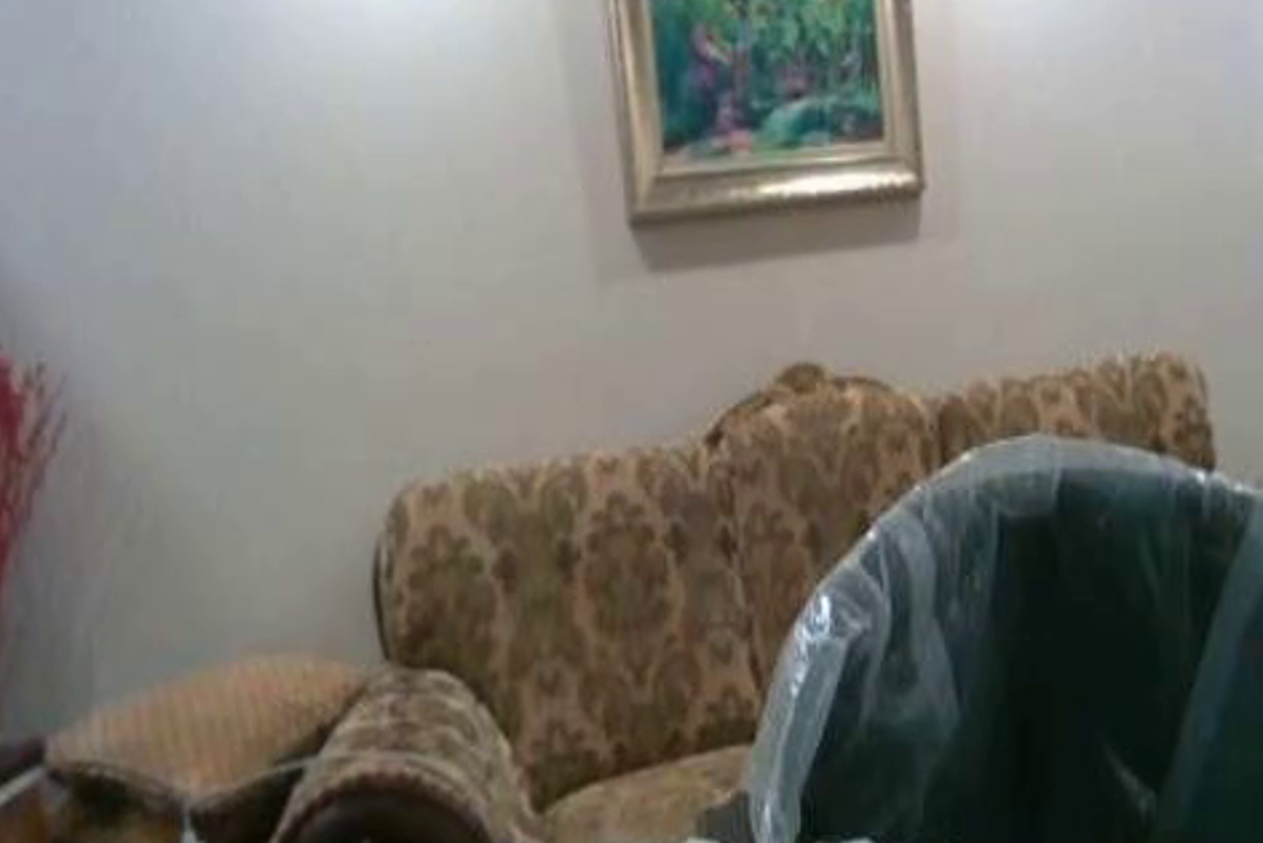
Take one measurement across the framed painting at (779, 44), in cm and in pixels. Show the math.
Real size ≈ 78.8 cm
Edges: (615, 57), (911, 34)
Size in pixels = √((911 − 615)² + (57 − 34)²) = 297 px
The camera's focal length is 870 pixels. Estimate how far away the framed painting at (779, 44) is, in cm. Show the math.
Distance from the camera = focal length × real size ÷ size in pixels = 870 × 78.8 ÷ 297 = 230.8 cm
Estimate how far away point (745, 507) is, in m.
1.94
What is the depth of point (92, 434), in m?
1.85
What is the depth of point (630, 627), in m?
1.82
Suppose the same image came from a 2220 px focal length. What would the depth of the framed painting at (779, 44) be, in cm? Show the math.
Distance from the camera = focal length × real size ÷ size in pixels = 2220 × 78.8 ÷ 297 = 589.0 cm
